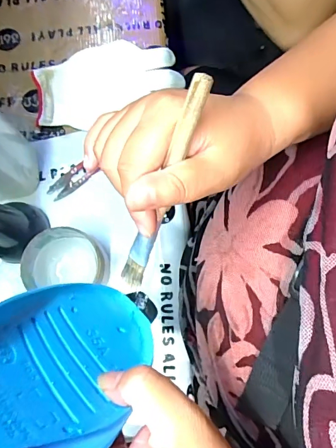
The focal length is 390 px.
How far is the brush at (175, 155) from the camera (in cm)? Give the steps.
Edge pixels: (204, 73), (129, 285)
Physical size across the line of sight ≈ 13.6 cm
Size in pixels = √((204 − 129)² + (285 − 73)²) = 225 px
Distance from the camera = focal length × physical size / size in pixels = 390 × 13.6 / 225 = 23.6 cm
